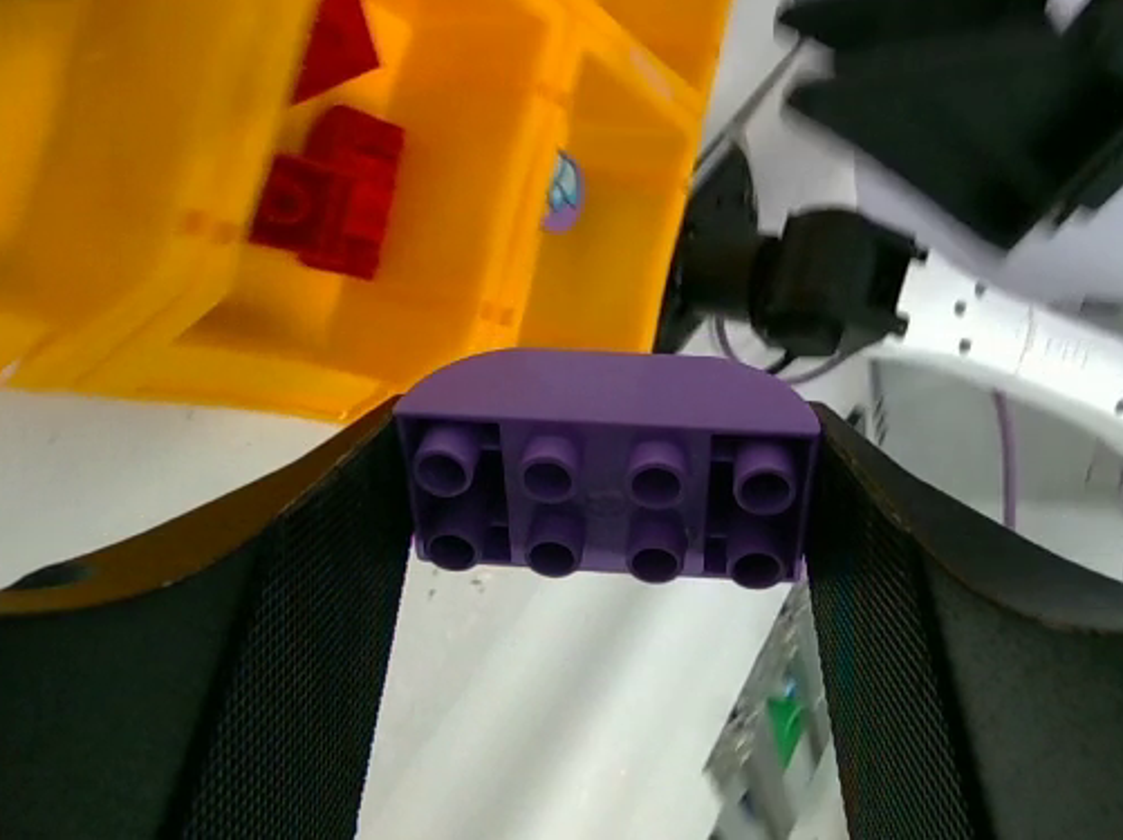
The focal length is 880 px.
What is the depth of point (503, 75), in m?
0.340
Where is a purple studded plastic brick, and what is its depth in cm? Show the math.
Position in the image: (604, 487)
Edge pixels: (601, 571), (612, 354)
Apparent size = sqrt((612 - 601)^2 + (571 - 354)^2) = 217 px
Real size: about 3.3 cm
Depth = focal length * real size / apparent size = 880 * 3.3 / 217 = 13.4 cm
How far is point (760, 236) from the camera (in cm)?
55.8
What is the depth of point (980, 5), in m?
0.282
